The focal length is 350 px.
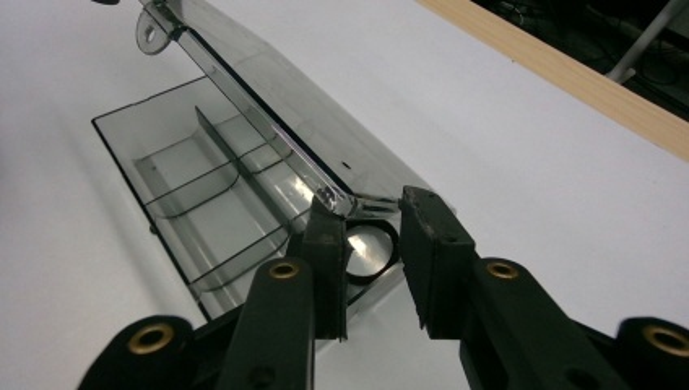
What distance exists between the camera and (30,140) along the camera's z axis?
255 millimetres

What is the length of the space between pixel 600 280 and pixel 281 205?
0.210m

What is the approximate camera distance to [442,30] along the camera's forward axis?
1.231 feet

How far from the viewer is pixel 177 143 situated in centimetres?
26.0

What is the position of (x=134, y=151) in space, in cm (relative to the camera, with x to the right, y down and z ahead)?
(-14.6, -2.9, 24.5)

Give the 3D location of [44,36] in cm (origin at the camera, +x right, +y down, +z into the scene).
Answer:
(-27.5, -14.5, 32.3)

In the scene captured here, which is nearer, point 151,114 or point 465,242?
point 465,242

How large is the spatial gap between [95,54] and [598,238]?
1.423ft

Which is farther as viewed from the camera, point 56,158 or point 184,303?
point 56,158

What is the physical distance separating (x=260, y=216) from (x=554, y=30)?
1792mm

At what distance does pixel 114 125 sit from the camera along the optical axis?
0.222m

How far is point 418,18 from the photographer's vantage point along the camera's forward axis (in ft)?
1.261

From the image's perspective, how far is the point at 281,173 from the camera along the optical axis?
0.827ft

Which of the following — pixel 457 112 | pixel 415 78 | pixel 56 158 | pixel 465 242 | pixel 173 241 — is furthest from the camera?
pixel 415 78

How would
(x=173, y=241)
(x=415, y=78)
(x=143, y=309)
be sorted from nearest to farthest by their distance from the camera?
(x=143, y=309)
(x=173, y=241)
(x=415, y=78)

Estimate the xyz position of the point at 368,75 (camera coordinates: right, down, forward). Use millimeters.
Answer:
(22, -109, 324)

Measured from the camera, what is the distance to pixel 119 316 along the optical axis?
19.2 cm

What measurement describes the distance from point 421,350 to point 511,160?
0.542 ft

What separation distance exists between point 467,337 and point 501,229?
18.4cm

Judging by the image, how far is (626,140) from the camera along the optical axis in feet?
0.971

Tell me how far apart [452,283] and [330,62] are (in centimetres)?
29.4

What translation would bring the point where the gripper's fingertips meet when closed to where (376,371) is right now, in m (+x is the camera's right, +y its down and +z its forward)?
(0.008, 0.087, 0.073)

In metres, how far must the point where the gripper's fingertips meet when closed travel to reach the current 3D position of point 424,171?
0.161

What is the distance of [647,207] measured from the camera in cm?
25.8

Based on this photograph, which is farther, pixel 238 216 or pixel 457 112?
pixel 457 112

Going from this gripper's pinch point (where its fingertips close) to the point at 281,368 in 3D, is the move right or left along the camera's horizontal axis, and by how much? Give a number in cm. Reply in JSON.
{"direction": "left", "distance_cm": 1.7}

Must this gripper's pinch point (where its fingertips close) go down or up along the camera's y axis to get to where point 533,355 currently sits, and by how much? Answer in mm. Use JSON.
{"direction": "down", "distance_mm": 16}
